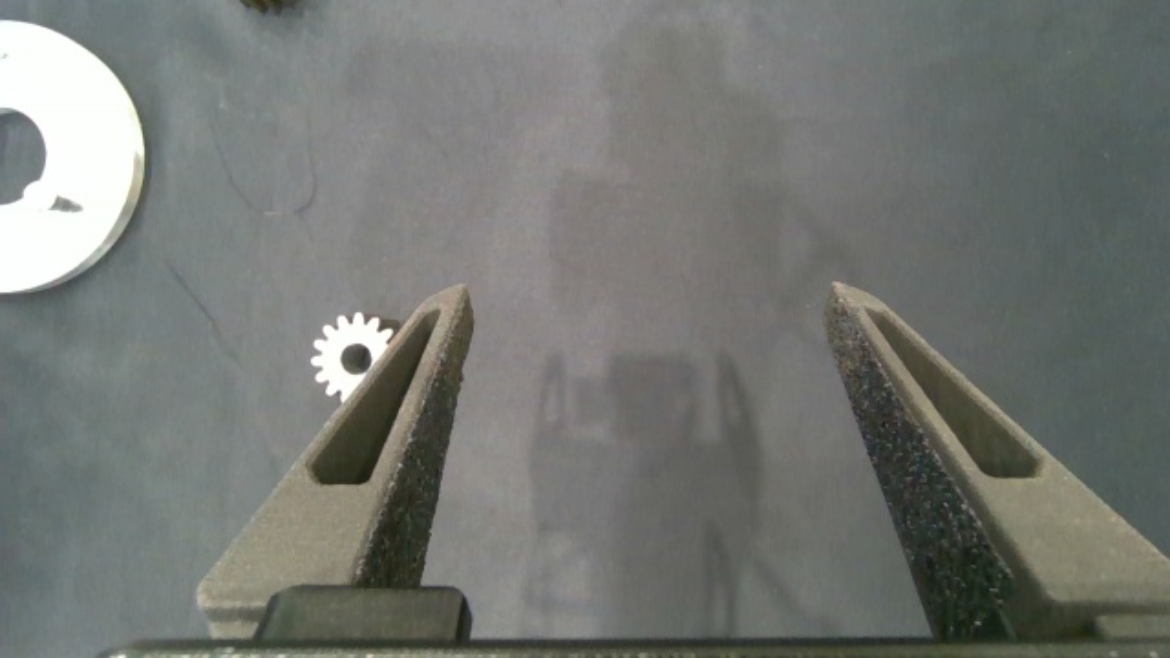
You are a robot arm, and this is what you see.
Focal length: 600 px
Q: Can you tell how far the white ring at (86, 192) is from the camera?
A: About 0.295 meters from the camera.
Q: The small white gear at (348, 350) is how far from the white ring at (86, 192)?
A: Straight line: 0.162 meters.
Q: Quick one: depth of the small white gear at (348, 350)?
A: Depth: 0.274 meters.
